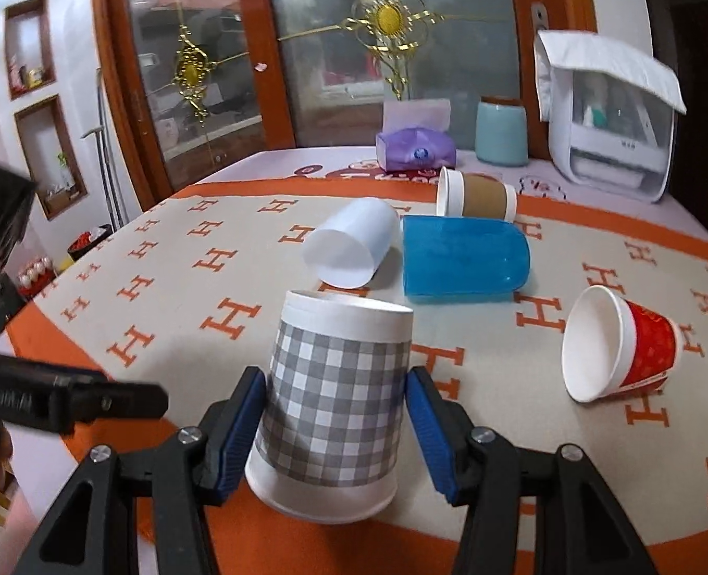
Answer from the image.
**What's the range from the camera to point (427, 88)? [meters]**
around 0.628 meters

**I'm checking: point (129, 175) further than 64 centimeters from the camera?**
yes

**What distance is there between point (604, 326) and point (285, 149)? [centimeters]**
around 84.0 centimeters

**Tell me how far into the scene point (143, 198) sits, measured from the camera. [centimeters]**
around 113.9 centimeters

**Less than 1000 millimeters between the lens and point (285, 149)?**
yes

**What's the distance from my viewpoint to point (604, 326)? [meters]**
around 0.150 meters

